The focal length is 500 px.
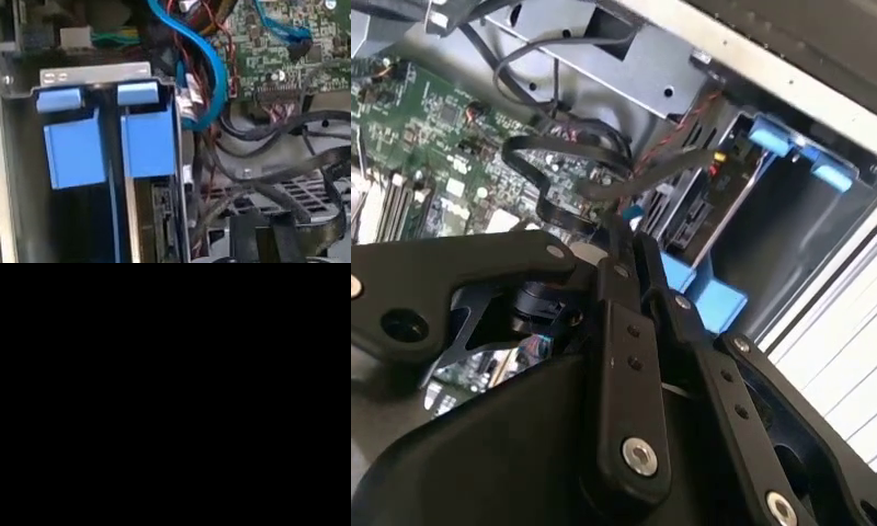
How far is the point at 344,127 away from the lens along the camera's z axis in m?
0.37

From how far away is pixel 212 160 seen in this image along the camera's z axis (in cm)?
35.4

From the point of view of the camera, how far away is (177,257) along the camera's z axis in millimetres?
221

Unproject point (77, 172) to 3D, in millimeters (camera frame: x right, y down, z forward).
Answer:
(-39, 16, 207)

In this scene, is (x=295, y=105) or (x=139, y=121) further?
(x=295, y=105)

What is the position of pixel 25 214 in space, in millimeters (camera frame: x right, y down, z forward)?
(-66, 36, 231)

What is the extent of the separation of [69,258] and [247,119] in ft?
0.48

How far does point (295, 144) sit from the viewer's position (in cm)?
36.5

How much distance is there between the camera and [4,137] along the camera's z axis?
0.20 meters

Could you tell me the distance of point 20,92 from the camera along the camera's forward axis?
0.20m

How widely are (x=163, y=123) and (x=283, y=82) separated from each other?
0.16m

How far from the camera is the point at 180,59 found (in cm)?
29.3

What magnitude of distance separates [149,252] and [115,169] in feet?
0.12

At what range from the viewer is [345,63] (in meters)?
0.35

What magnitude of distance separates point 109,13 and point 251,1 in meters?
0.10

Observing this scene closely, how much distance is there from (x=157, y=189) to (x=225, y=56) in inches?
5.94

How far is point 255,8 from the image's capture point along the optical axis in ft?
1.10

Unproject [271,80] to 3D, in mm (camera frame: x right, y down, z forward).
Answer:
(68, -36, 344)

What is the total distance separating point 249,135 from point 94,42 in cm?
13.6
